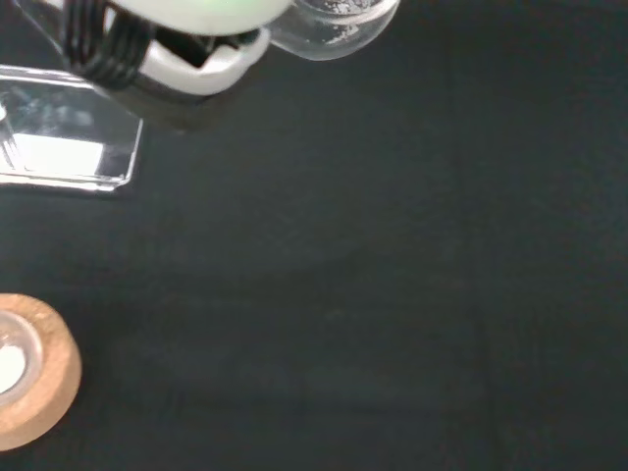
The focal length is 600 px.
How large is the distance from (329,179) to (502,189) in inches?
5.32

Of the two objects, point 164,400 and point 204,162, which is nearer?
point 164,400

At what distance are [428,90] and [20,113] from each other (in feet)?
1.050

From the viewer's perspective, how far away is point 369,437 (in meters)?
0.354

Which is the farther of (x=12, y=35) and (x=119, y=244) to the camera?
(x=12, y=35)

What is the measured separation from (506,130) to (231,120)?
0.225 meters

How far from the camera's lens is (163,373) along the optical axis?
35.8cm

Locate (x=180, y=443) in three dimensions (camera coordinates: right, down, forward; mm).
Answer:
(-77, 116, 339)

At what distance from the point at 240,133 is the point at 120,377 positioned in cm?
20.1

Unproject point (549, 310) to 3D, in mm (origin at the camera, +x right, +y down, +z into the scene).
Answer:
(159, 51, 414)

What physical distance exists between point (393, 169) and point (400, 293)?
0.349 ft

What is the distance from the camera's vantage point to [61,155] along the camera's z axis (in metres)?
0.428

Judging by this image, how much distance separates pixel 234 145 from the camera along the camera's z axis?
45.3 centimetres

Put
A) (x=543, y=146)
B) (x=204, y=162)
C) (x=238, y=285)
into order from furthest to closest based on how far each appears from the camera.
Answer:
(x=543, y=146), (x=204, y=162), (x=238, y=285)

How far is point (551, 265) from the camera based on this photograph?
43.4 cm

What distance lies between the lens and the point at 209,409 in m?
0.351

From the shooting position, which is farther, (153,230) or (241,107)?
(241,107)

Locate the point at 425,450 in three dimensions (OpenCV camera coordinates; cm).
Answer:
(6.4, 12.6, 35.5)

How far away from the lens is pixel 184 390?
13.95 inches

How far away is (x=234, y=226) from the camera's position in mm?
416

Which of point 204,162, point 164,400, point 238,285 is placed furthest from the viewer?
point 204,162

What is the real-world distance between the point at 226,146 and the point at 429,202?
0.158 meters

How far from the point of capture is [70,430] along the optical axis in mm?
335
